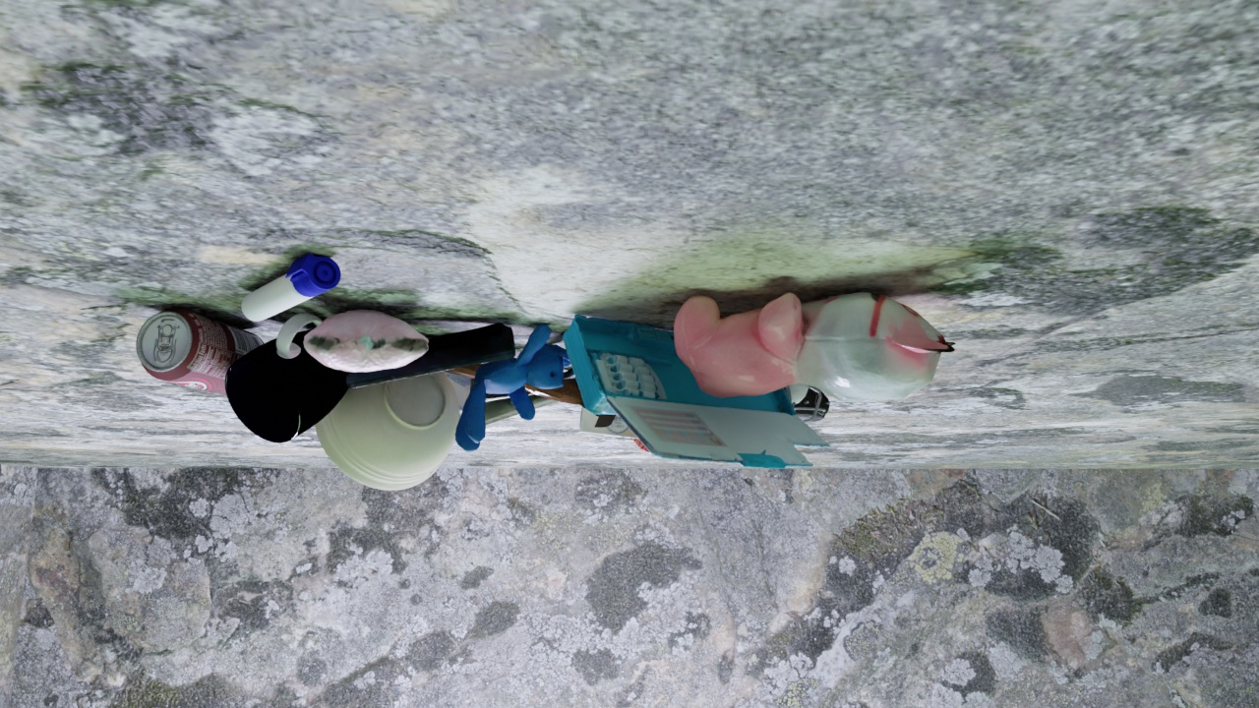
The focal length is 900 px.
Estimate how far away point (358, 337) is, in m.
0.75
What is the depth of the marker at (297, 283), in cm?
66.6
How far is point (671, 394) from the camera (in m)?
0.77
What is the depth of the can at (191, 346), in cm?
80.5
